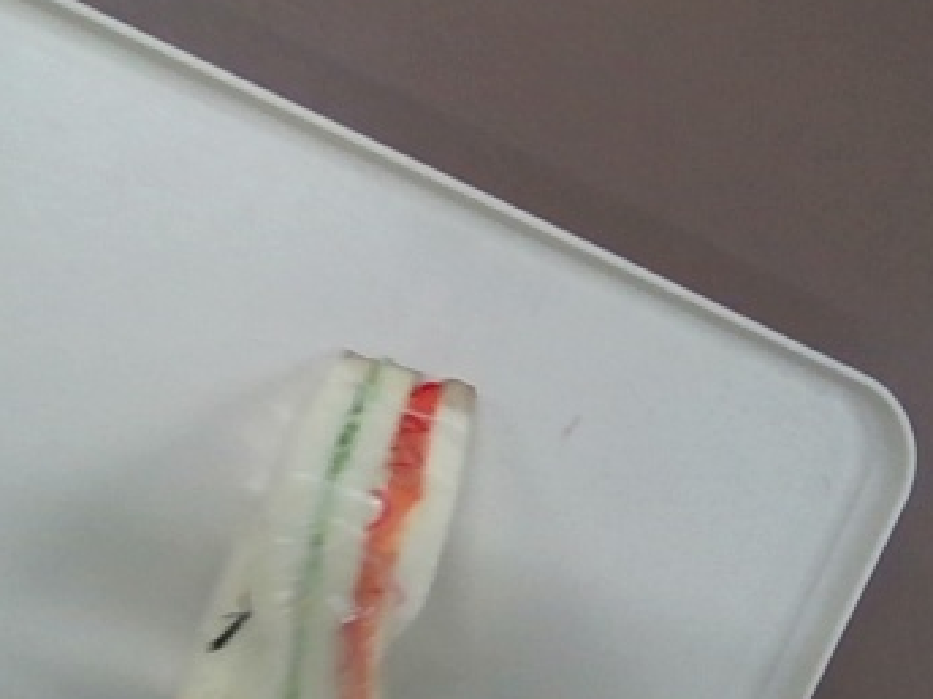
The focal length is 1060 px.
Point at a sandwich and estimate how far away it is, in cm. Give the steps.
Pixel: (334, 594)
Endpoints: (228, 558), (424, 600)
Span in pixels = √((424 − 228)² + (600 − 558)²) = 200 px
Physical span ≈ 6.7 cm
Distance from the camera = focal length × physical span / span in pixels = 1060 × 6.7 / 200 = 35.5 cm
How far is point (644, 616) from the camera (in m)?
0.369
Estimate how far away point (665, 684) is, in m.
0.373
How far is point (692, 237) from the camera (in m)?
0.350
